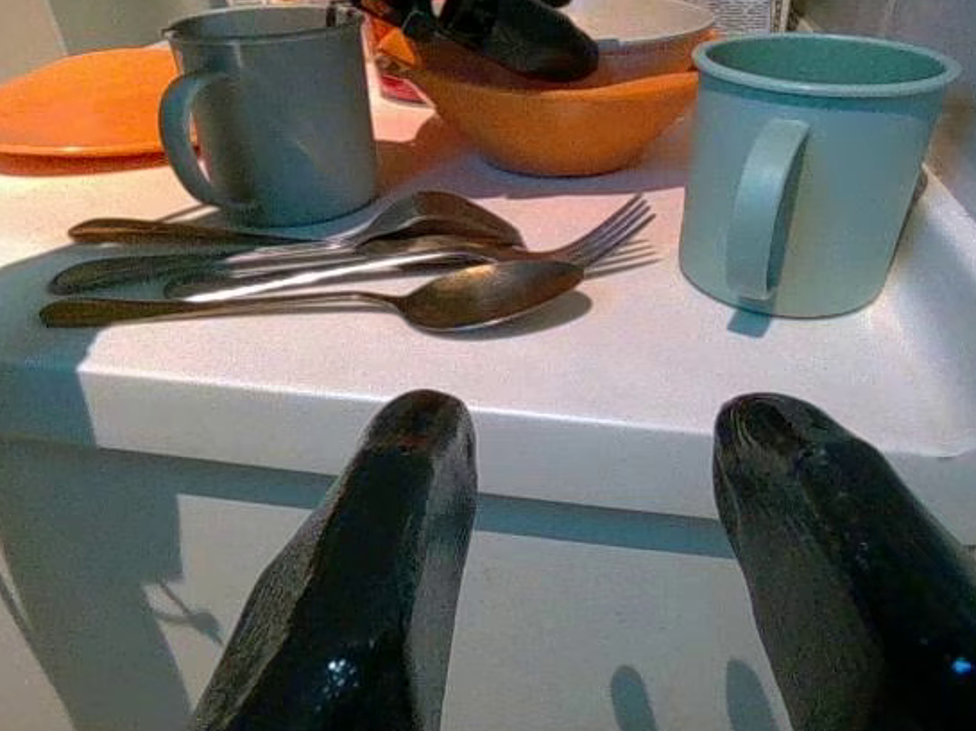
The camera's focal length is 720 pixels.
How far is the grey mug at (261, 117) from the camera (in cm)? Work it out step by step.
Real size ≈ 8.6 cm
Edge pixels: (158, 126), (368, 109)
Size in pixels = √((368 − 158)² + (126 − 109)²) = 211 px
Depth = focal length × real size / size in pixels = 720 × 8.6 / 211 = 29.3 cm
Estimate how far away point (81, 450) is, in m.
0.263
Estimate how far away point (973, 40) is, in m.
0.247
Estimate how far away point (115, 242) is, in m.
0.308
